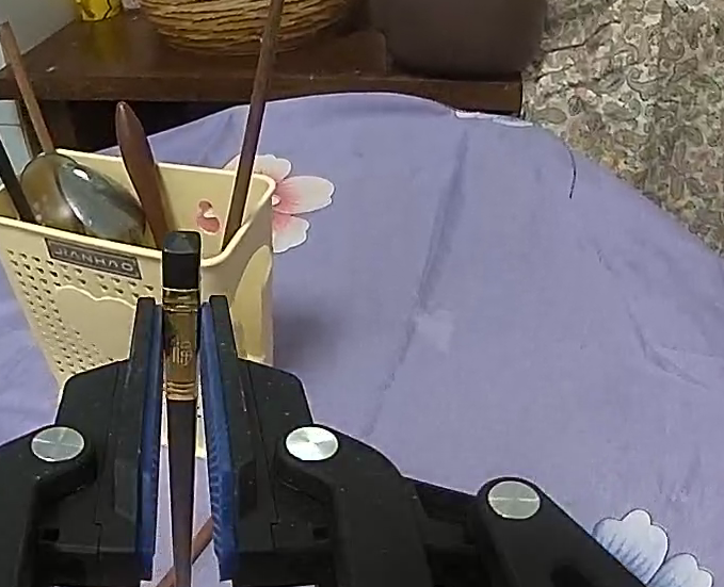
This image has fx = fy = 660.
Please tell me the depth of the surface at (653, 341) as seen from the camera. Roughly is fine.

0.43 m

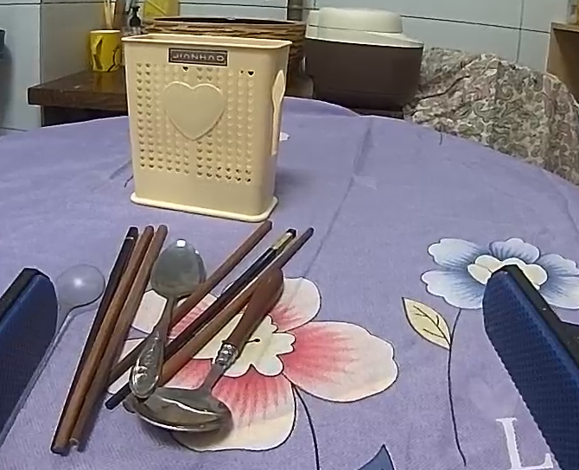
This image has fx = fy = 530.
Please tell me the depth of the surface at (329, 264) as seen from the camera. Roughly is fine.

0.41 m

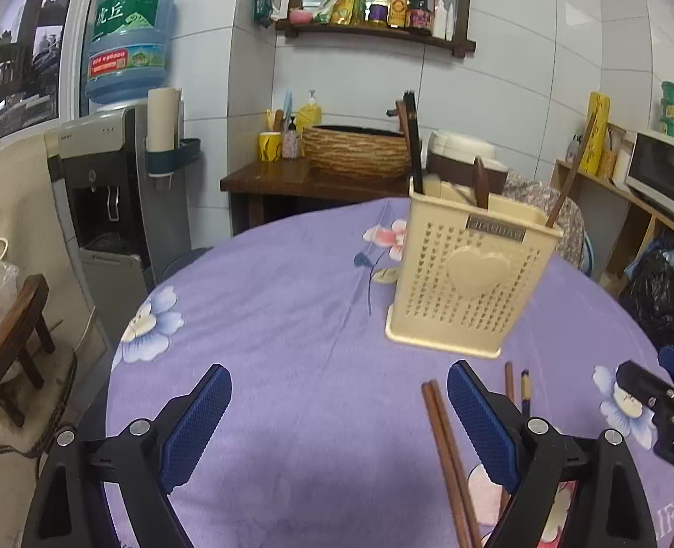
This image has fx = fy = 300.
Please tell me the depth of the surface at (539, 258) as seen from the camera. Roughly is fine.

0.22 m

